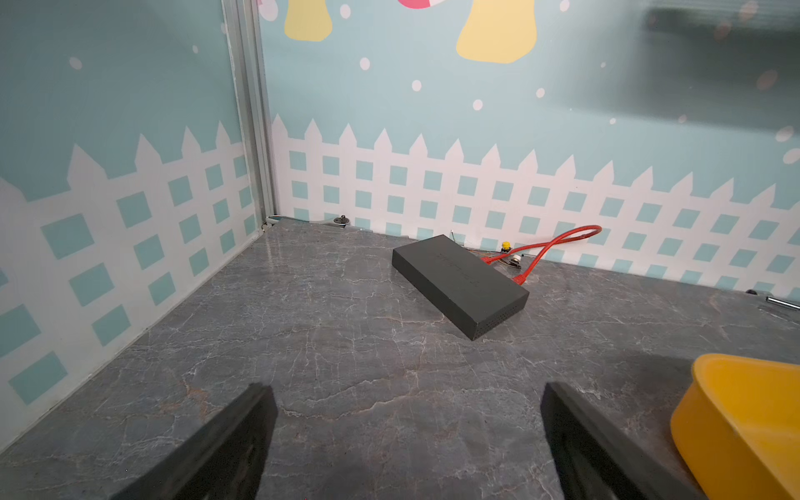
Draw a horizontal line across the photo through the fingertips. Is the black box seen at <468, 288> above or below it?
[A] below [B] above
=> [B] above
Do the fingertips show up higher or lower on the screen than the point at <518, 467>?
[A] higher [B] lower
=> [A] higher
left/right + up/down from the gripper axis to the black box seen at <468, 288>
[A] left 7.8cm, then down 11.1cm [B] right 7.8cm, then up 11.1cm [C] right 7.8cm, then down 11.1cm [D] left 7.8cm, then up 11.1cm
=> [C] right 7.8cm, then down 11.1cm
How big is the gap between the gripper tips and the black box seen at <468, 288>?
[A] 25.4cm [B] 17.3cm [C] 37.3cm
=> [A] 25.4cm
